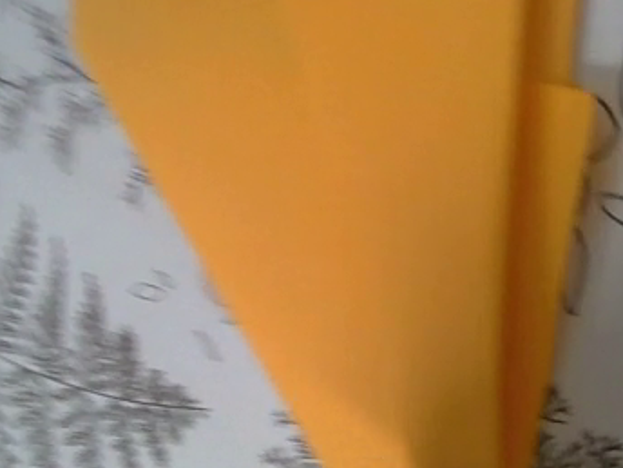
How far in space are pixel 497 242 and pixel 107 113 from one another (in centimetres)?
8.5

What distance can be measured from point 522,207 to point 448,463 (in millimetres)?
39

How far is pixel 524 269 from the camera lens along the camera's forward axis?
9.2 cm

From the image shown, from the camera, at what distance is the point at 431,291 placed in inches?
3.89

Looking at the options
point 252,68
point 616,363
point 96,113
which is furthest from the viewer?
point 96,113

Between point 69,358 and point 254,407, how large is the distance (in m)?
0.056

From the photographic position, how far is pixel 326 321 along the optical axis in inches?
4.42

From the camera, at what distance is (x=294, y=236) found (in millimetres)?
113

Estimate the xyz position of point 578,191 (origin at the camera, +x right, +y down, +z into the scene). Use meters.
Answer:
(0.033, -0.005, 0.087)

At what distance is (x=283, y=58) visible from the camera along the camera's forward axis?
0.357 ft

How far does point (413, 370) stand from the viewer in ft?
0.338

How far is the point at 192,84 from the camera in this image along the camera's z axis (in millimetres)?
122

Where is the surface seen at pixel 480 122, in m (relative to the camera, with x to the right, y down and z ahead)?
(0.022, -0.014, 0.091)

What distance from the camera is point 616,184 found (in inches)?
3.37

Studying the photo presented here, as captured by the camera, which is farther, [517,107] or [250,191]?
[250,191]

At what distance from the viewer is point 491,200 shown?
0.092 metres

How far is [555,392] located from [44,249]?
0.117m

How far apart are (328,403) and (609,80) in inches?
2.52

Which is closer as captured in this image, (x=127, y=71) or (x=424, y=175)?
(x=424, y=175)

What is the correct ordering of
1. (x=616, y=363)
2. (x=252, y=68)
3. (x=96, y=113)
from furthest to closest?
(x=96, y=113)
(x=252, y=68)
(x=616, y=363)

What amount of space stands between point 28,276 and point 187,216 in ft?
0.197

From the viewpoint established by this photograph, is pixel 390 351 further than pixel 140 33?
No

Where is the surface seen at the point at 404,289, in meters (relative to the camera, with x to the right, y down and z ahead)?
(0.013, 0.008, 0.102)
